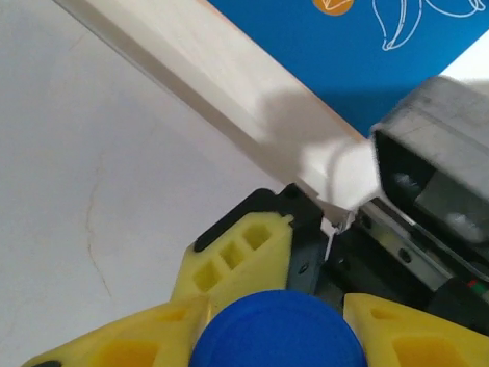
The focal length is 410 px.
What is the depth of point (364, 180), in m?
0.701
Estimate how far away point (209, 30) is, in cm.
65.1
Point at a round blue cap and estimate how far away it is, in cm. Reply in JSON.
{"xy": [277, 354], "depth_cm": 6.8}
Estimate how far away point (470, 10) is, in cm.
52.6
